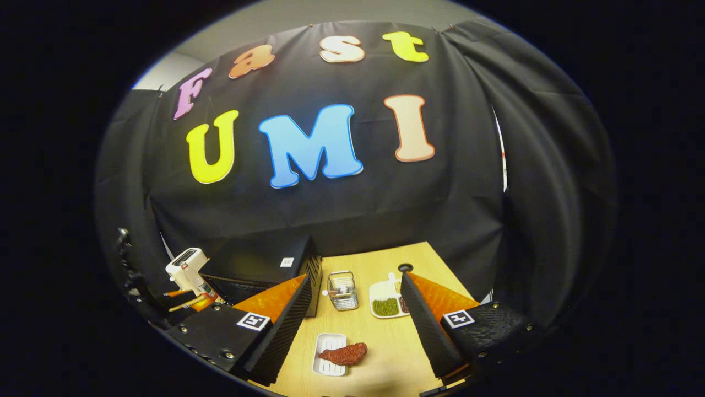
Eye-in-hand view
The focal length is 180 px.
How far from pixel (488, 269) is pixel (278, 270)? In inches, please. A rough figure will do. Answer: around 36 in
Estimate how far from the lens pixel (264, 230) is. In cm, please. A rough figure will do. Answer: around 66 cm
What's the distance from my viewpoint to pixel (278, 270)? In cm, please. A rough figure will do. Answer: around 37 cm
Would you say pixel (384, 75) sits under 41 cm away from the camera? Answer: no
